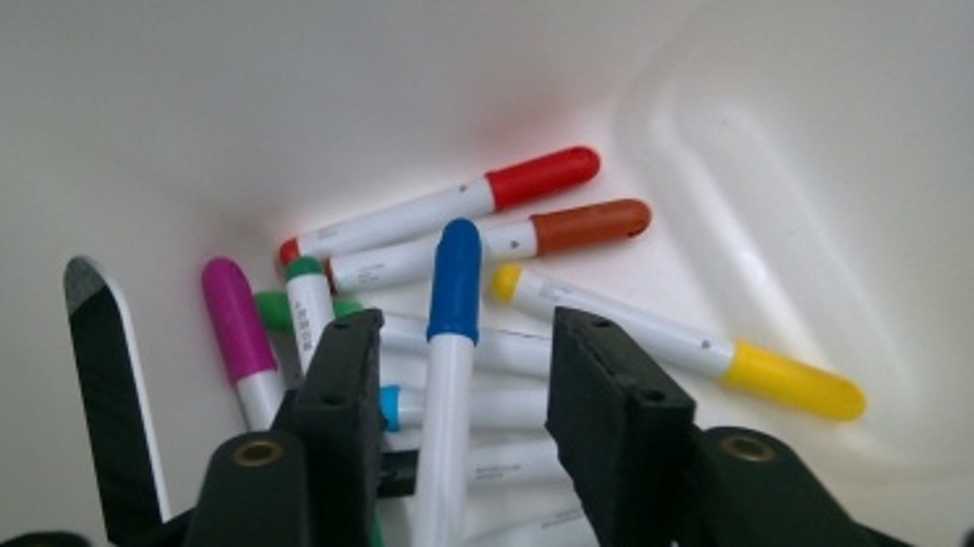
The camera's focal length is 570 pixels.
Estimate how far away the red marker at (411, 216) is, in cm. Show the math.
True size: about 13.1 cm
Edges: (284, 256), (597, 160)
Apparent size = sqrt((597 - 284)^2 + (256 - 160)^2) = 327 px
Distance from the camera = focal length * true size / apparent size = 570 * 13.1 / 327 = 22.8 cm
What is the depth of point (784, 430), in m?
0.207
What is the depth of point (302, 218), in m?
0.230
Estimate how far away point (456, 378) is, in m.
0.167
